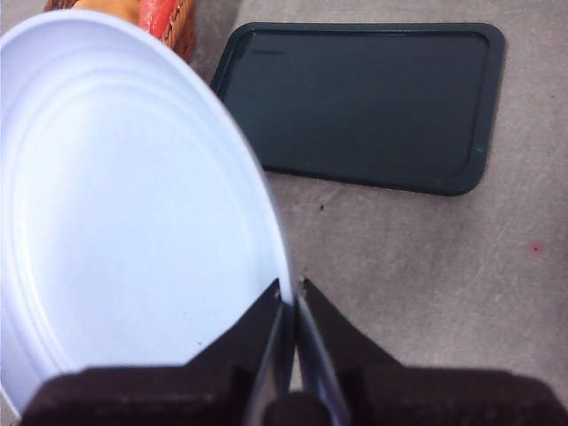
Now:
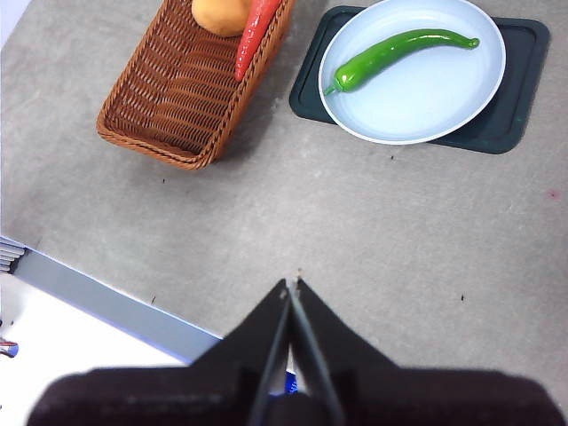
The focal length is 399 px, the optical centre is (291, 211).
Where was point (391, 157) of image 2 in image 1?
[321, 207]
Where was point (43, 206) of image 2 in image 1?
out of view
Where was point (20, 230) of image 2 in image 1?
out of view
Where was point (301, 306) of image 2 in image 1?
on the gripper
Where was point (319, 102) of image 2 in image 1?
hidden
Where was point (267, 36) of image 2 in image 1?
hidden
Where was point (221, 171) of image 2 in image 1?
hidden
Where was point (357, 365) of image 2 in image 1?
on the gripper
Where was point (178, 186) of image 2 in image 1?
hidden
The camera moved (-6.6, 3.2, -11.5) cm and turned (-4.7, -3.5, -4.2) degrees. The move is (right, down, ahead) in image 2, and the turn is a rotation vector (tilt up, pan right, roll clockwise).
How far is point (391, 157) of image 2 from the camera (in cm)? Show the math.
In image 1: (321, 207)
Lens distortion: small
Without the rotation = (321, 207) rotated by (4.7, 3.5, 4.2) degrees = (347, 177)
Disparity in x = 347 - 391 = -44 px
Pixels from centre = 347 - 291 = 56 px
Depth = (focal length * move right - pixels from centre * move ahead) / disparity = (399 * (-6.6) - 56 * (-11.5)) / (-44) = (-2633.4 - (-644)) / (-44) = -1989.4 / (-44) = 45.2 cm
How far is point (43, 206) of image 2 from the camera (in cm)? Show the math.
In image 1: out of view, so can't triangulate
Estimated depth: about 59.4 cm
